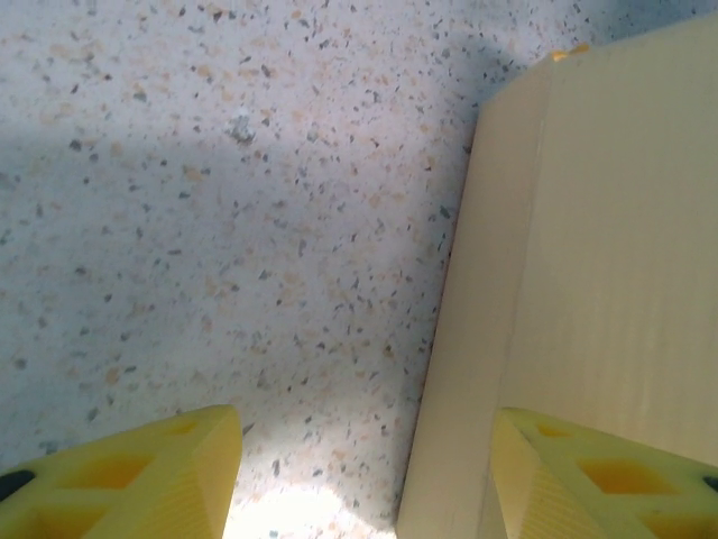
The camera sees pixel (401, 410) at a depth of 14.1 centimetres.
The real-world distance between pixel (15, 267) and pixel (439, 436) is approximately 11.7 centimetres.
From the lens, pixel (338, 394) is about 13.1 centimetres away.
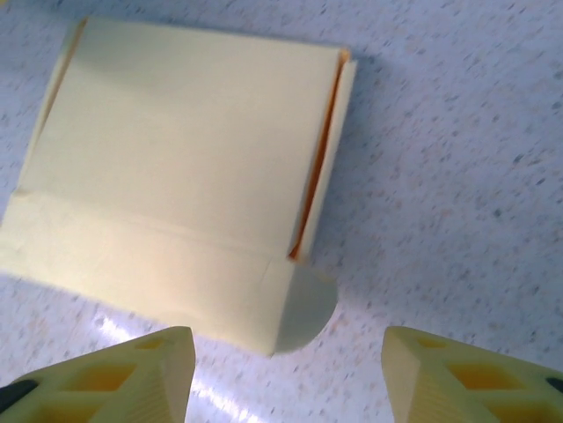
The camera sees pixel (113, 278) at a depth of 15.6 centimetres.
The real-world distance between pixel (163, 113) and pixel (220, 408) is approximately 15.8 centimetres.
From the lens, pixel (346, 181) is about 19.5 centimetres away.
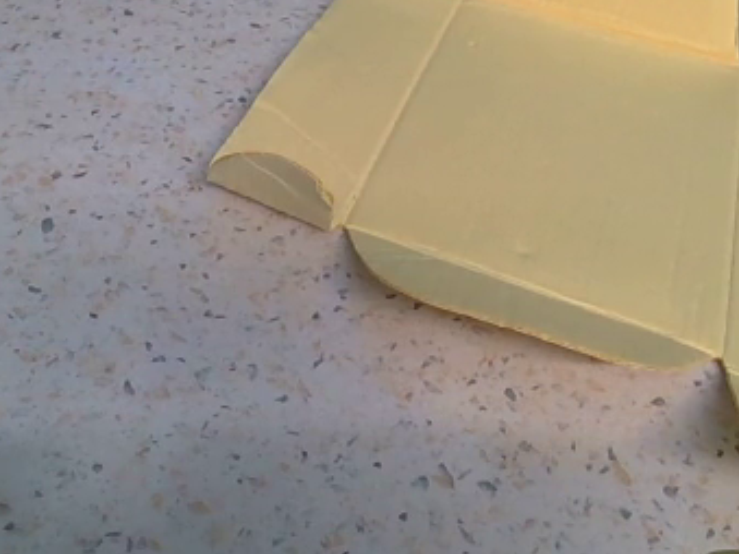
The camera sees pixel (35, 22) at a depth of 27.9 centimetres.
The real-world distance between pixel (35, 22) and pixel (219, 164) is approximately 9.8 centimetres.
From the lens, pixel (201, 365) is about 19.9 centimetres away.
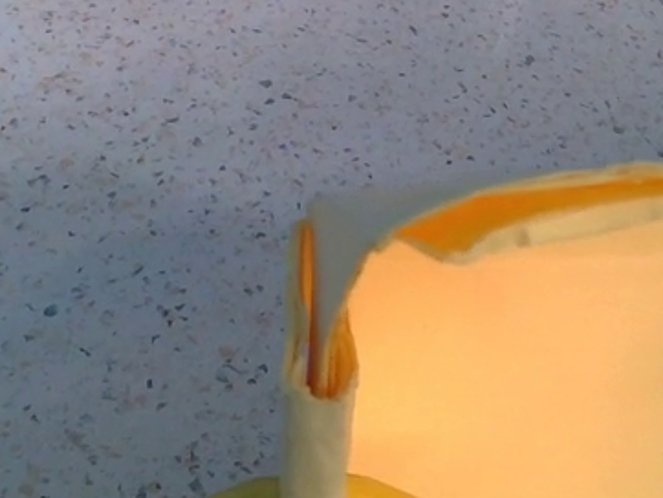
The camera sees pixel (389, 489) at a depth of 8.6 centimetres.
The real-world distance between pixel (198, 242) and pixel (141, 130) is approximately 4.6 centimetres.
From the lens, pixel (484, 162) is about 24.0 centimetres away.
